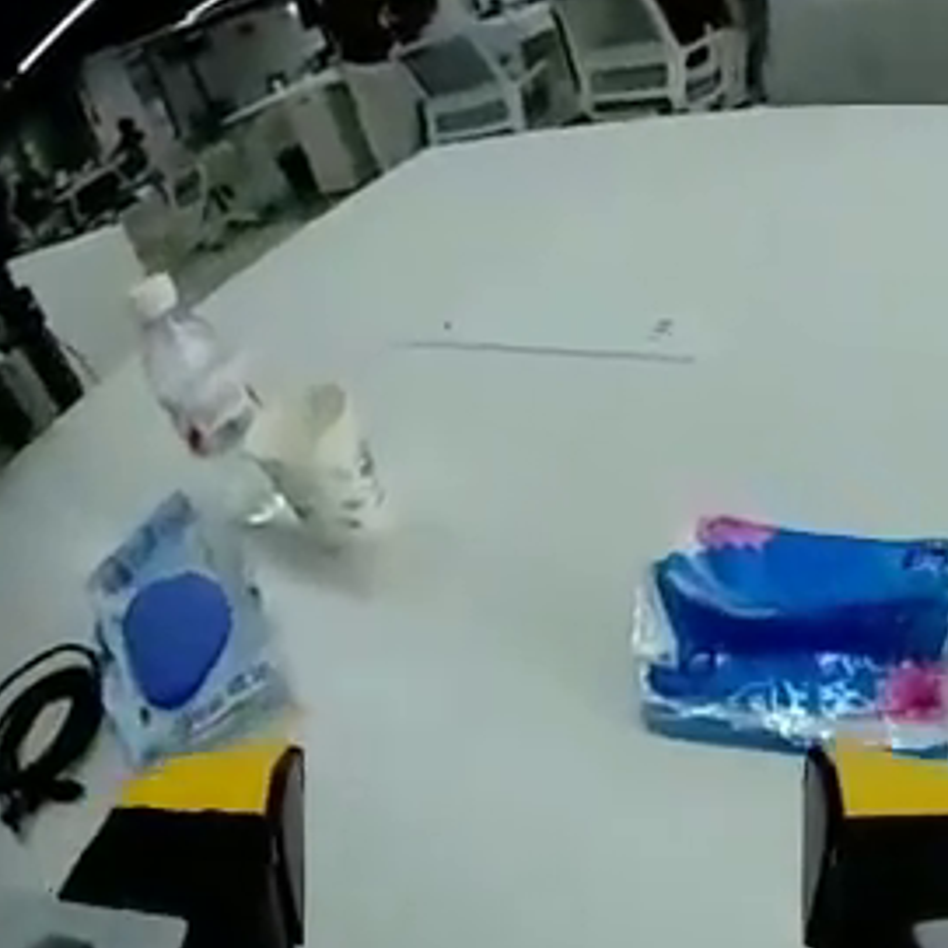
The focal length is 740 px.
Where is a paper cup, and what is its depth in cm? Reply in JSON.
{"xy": [309, 446], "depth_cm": 39.5}
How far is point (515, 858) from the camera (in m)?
0.249
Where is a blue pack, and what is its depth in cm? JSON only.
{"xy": [187, 638], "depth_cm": 38.4}
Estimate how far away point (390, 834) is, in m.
0.270
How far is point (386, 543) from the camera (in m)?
0.426
